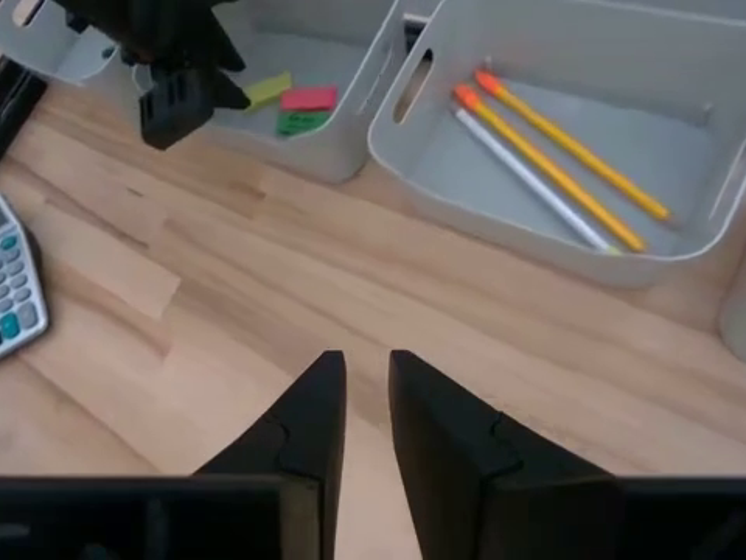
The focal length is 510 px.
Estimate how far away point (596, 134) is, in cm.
34.7
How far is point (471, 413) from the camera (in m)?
0.076
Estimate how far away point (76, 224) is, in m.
0.494
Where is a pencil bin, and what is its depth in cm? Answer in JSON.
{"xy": [659, 83], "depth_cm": 31.5}
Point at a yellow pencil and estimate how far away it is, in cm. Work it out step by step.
Location: (490, 83)
Edge pixels: (476, 73), (666, 218)
Size in pixels = √((666 - 476)² + (218 - 73)²) = 239 px
Real size ≈ 16.9 cm
Distance = focal length × real size / size in pixels = 510 × 16.9 / 239 = 36.1 cm
